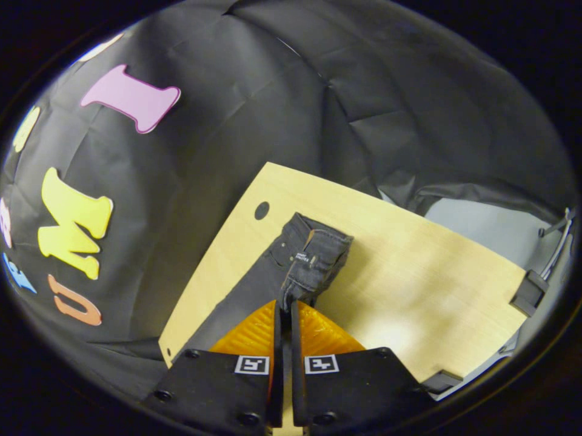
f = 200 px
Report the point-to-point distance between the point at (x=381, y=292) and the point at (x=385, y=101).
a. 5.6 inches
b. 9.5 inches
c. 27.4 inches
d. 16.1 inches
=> c. 27.4 inches
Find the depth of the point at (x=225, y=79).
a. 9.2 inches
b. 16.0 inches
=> b. 16.0 inches
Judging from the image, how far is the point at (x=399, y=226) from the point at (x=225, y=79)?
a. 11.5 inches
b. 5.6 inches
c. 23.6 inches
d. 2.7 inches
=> c. 23.6 inches
